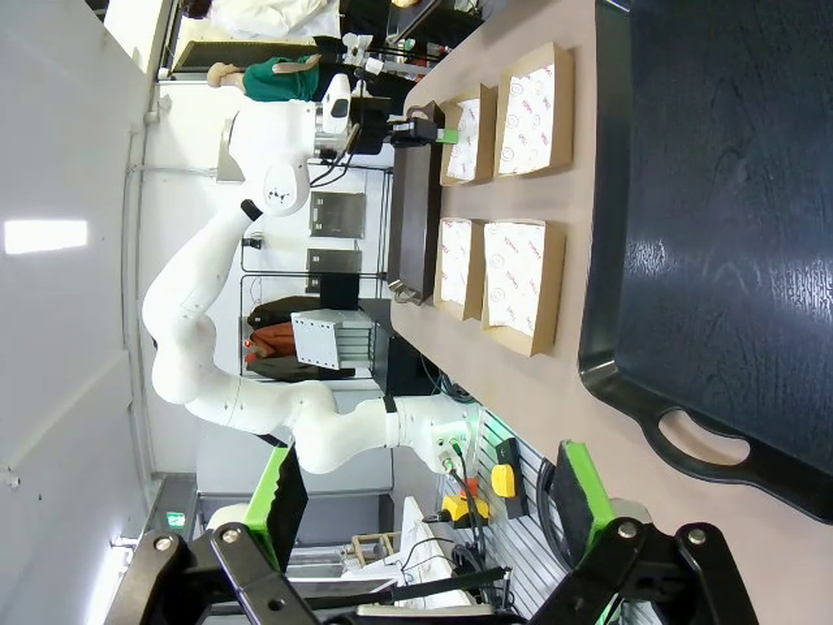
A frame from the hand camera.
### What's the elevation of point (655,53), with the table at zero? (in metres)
0.000

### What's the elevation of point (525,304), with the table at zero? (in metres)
0.016

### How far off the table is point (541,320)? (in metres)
0.018

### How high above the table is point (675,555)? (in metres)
0.202

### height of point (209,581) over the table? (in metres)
0.306

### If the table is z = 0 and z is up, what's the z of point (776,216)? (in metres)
0.000

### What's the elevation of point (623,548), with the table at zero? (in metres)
0.217

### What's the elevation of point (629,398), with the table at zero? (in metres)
0.019

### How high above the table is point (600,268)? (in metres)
0.021

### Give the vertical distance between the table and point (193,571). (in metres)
0.309

